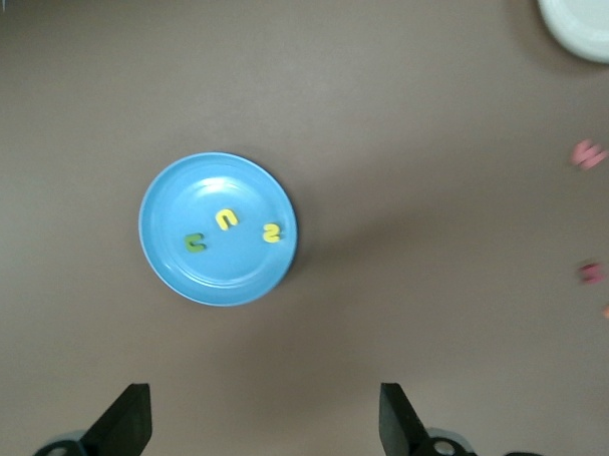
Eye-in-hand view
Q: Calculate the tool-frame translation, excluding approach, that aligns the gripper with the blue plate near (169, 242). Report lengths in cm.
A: 14.9 left, 3.6 up
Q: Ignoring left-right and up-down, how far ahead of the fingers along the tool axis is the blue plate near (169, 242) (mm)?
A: 346
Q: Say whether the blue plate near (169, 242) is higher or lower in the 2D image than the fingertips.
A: higher
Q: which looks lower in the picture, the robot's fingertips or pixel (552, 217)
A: the robot's fingertips
